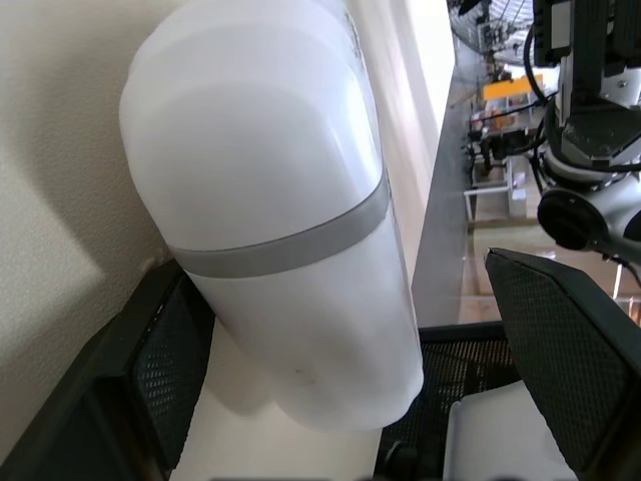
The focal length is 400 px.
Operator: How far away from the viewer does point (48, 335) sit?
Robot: It's 6.8 centimeters away.
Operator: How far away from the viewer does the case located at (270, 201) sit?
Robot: It's 6.2 centimeters away.
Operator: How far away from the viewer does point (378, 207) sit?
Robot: It's 7.1 centimeters away.
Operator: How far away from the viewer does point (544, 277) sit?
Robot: It's 7.5 centimeters away.
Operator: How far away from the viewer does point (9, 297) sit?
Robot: It's 6.4 centimeters away.
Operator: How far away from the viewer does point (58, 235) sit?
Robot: It's 7.0 centimeters away.
